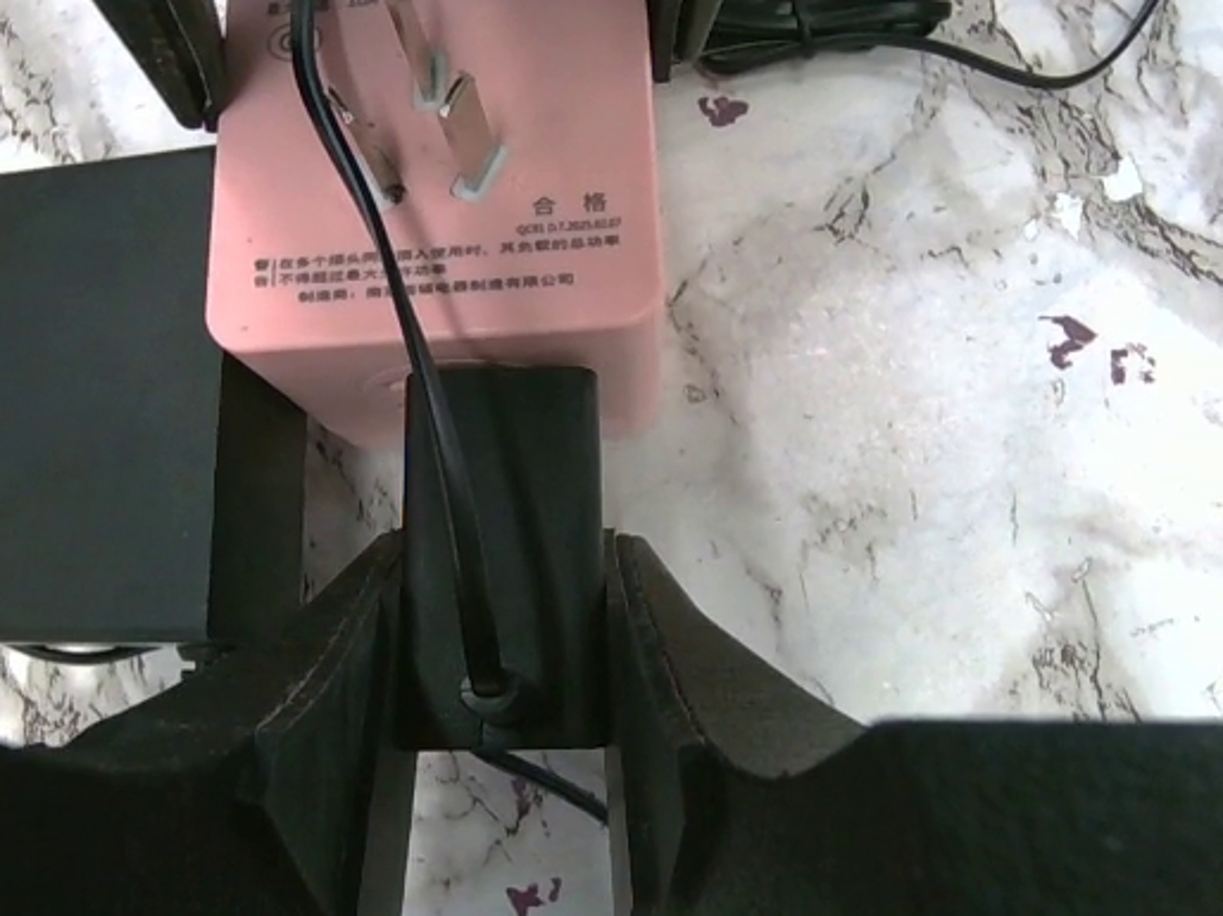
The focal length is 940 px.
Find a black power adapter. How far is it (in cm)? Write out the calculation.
Pixel: (122, 467)
Opposite edges: (114, 160), (114, 643)
Size in the image = 643 − 160 = 483 px
Real size ≈ 7.1 cm
Depth = focal length × real size ÷ size in the image = 940 × 7.1 ÷ 483 = 13.8 cm
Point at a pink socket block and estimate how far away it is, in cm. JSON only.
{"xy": [538, 270], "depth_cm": 11.8}
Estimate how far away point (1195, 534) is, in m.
0.157
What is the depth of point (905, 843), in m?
0.032
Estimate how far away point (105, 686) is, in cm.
17.5
